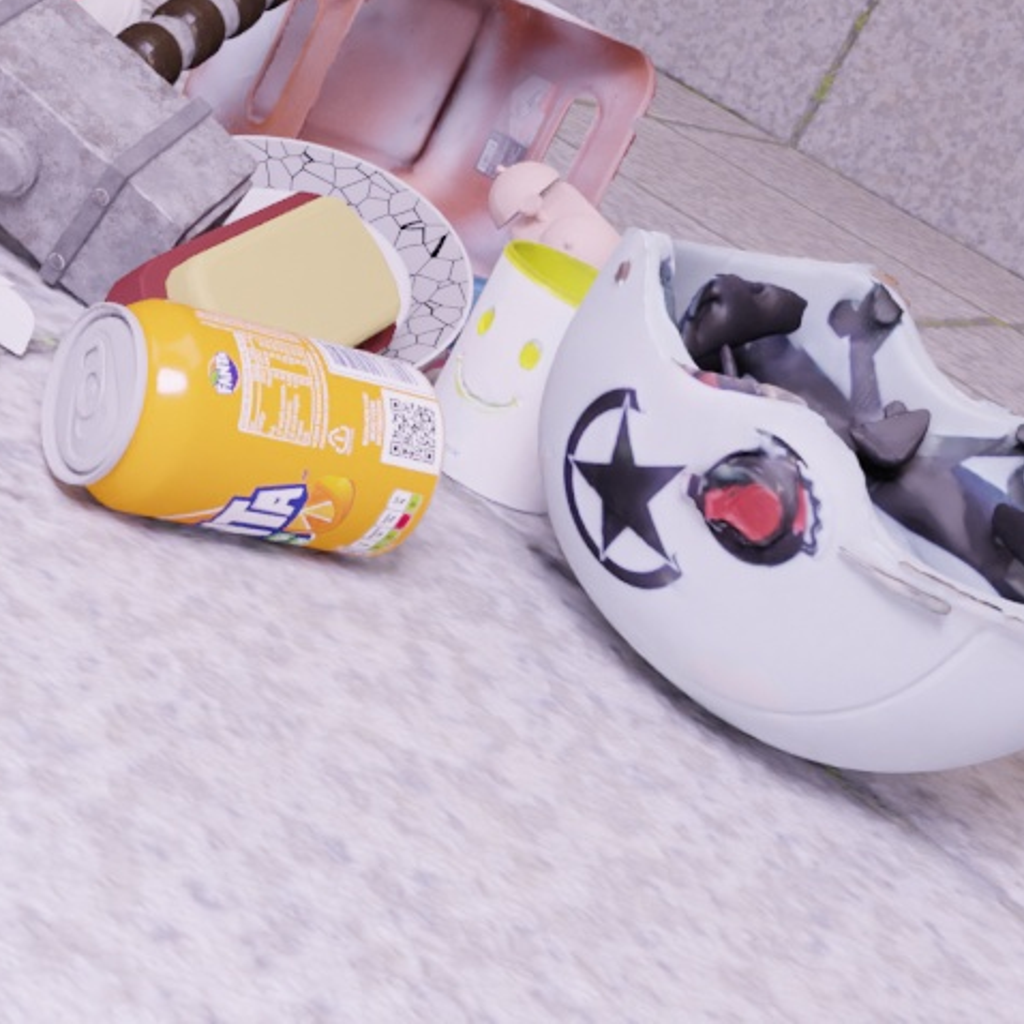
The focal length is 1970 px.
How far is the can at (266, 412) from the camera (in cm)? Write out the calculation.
Edge pixels: (47, 376), (440, 476)
True size ~ 15.3 cm
Size in the image = sqrt((440 - 47)**2 + (476 - 376)**2) = 406 px
Depth = focal length * true size / size in the image = 1970 * 15.3 / 406 = 74.2 cm
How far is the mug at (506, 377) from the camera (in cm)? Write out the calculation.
Edge pixels: (537, 242), (481, 497)
True size ~ 12.5 cm
Size in the image = sqrt((537 - 481)**2 + (497 - 242)**2) = 261 px
Depth = focal length * true size / size in the image = 1970 * 12.5 / 261 = 94.3 cm
